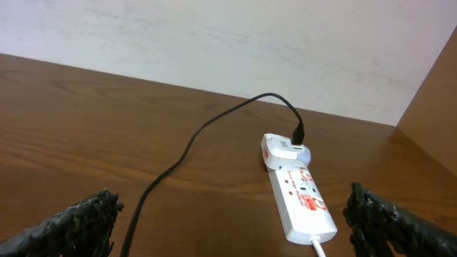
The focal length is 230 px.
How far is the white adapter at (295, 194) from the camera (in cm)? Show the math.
Actual size ≈ 6.1 cm
Opposite edges: (276, 202), (317, 187)
Apparent size = √((317 - 276)² + (202 - 187)²) = 44 px
Depth = focal length · actual size / apparent size = 230 · 6.1 / 44 = 31.9 cm
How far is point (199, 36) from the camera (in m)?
0.540
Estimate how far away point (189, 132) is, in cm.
43.1
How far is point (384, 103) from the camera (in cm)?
64.7
